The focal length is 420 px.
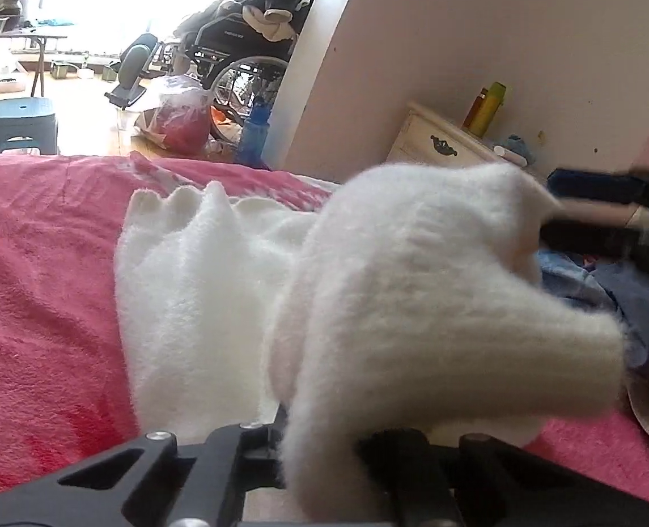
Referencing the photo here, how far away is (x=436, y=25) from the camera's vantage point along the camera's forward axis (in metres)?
1.511

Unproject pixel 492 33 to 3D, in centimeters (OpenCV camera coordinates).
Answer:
(74.2, -104.6, 159.1)

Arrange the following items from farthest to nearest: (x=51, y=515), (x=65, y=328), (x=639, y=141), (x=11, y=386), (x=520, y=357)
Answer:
1. (x=639, y=141)
2. (x=65, y=328)
3. (x=11, y=386)
4. (x=520, y=357)
5. (x=51, y=515)

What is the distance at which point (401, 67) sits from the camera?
158.7cm

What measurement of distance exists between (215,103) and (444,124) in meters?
1.030

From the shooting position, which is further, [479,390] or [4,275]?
[4,275]

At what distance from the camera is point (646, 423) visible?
16.16 inches

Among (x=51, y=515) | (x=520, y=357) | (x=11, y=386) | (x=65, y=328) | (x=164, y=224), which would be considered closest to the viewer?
(x=51, y=515)

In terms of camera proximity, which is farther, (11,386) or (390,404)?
(11,386)

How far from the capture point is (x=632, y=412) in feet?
1.521

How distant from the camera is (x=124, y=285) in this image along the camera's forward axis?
1.007 feet

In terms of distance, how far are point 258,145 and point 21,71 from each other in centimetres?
168.6

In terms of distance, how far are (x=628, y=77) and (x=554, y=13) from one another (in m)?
0.445

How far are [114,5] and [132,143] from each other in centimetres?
138.9

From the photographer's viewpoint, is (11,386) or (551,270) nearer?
(11,386)

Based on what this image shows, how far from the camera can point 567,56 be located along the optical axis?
53.14 inches

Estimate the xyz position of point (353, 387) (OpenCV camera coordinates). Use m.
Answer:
(0.006, 0.026, 0.087)

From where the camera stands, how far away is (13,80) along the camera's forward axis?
1.799 meters

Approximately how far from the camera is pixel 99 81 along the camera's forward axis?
7.394ft

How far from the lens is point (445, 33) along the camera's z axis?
1.542m

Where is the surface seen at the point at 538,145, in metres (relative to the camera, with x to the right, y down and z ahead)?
(0.854, -0.495, 1.512)

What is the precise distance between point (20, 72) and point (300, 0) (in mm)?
1710

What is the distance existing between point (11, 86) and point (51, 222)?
230.7cm
